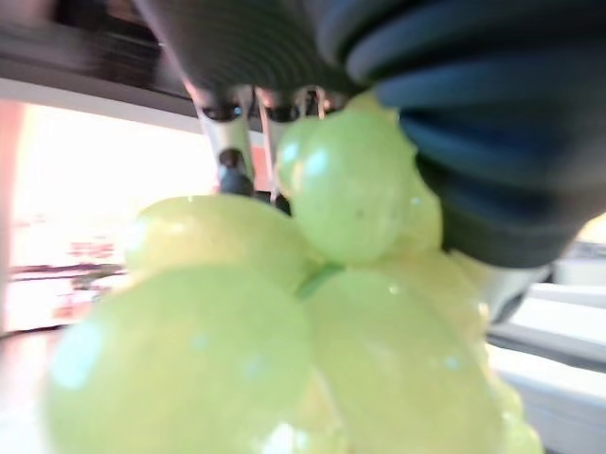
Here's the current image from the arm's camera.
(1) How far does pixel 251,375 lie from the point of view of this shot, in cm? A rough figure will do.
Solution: about 8 cm
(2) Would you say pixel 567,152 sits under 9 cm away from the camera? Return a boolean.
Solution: true
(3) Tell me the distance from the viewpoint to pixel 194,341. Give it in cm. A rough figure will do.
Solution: about 8 cm
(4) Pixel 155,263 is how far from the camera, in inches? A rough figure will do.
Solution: about 3 in
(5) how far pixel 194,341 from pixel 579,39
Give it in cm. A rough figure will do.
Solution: about 10 cm
